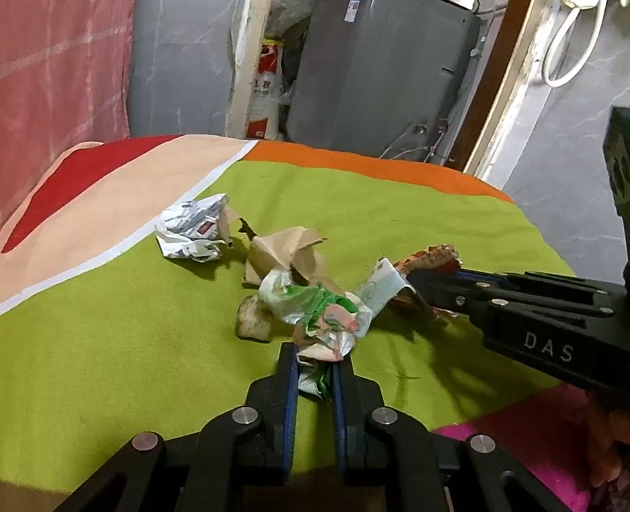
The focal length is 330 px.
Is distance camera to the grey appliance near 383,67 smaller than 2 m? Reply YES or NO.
YES
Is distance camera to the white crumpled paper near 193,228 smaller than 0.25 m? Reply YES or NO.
YES
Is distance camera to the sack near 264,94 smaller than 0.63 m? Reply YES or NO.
NO
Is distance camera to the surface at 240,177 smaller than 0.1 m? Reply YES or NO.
NO
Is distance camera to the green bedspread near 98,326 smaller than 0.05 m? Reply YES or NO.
NO
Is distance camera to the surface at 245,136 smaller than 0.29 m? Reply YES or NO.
NO
